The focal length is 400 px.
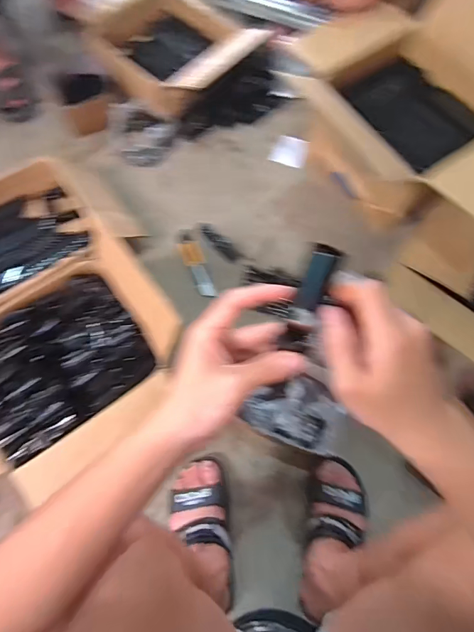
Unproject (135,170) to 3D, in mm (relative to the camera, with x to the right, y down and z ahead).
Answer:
(-284, -409, 1092)

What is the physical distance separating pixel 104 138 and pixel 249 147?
40.3cm

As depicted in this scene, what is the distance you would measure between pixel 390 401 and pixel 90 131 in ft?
3.58

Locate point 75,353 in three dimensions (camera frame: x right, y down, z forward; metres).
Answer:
(-0.290, 0.067, 0.716)

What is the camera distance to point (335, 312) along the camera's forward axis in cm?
31.5

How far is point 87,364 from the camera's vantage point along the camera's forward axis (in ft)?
2.32

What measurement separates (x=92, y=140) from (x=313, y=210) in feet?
2.11

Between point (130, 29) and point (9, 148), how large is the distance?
49.0 centimetres

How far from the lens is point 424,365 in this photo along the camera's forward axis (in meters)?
0.31

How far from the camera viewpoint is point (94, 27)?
1.09 meters

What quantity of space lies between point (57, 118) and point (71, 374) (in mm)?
771

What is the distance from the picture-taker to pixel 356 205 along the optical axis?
3.127 feet

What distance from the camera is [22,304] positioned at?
2.569 ft

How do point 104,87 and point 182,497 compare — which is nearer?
point 182,497

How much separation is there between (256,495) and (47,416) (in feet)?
1.34

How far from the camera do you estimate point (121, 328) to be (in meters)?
0.73

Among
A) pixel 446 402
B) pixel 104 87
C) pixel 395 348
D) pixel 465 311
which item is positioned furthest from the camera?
pixel 104 87

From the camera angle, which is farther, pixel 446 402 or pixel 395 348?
pixel 446 402

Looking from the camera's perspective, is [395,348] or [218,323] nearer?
[395,348]

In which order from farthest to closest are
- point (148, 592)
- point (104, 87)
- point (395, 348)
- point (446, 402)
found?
1. point (104, 87)
2. point (148, 592)
3. point (446, 402)
4. point (395, 348)

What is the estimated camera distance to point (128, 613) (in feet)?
1.24

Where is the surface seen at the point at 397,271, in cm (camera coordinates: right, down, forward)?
(30.5, -8.5, 76.2)

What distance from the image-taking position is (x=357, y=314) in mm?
309
